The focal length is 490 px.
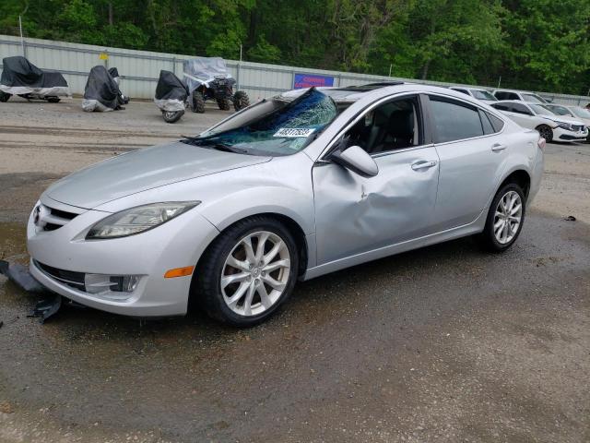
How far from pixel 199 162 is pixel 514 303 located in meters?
2.60

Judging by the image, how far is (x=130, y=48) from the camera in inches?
1179

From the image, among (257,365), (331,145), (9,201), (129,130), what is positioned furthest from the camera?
(129,130)

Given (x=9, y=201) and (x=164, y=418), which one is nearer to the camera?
(x=164, y=418)

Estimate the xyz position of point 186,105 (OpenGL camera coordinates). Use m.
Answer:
(-4.41, 4.71, -20.00)

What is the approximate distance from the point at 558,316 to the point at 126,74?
2402 centimetres

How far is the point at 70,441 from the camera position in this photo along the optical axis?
211cm

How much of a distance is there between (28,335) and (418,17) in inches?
1573

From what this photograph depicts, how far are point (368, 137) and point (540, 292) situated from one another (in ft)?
6.29

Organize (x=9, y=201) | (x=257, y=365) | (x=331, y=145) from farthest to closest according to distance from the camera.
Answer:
1. (x=9, y=201)
2. (x=331, y=145)
3. (x=257, y=365)

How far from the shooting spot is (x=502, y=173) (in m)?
4.47

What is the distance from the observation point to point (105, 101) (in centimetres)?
1652

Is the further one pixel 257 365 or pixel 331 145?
pixel 331 145

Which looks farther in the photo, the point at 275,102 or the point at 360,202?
the point at 275,102

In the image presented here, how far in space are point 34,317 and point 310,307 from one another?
178cm

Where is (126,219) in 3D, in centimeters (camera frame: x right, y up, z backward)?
(-93, 1, -272)

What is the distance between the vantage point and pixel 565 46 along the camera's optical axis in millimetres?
35969

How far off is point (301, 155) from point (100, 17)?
33.1 m

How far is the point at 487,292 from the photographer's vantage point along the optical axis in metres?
3.96

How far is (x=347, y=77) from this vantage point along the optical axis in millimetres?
28469

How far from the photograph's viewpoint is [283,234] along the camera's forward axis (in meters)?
3.11

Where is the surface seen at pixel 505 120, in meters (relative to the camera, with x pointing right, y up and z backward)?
(2.04, 0.98, -4.75)

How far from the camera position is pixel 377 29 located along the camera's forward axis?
3553 centimetres
